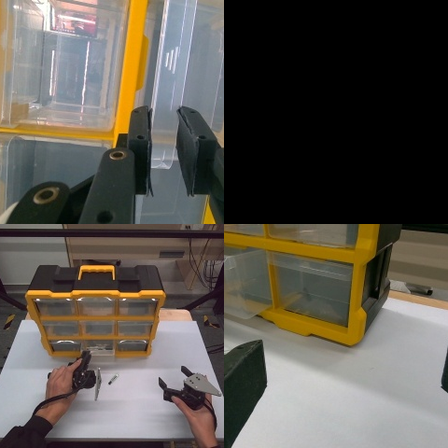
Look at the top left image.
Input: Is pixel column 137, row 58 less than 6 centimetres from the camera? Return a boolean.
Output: false
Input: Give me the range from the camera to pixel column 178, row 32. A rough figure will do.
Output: 8 centimetres
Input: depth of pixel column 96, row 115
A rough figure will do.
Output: 16 centimetres
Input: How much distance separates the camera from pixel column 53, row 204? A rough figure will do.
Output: 6 centimetres
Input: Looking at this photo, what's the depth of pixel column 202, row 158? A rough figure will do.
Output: 7 centimetres
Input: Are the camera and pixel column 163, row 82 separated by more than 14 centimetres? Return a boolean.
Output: false
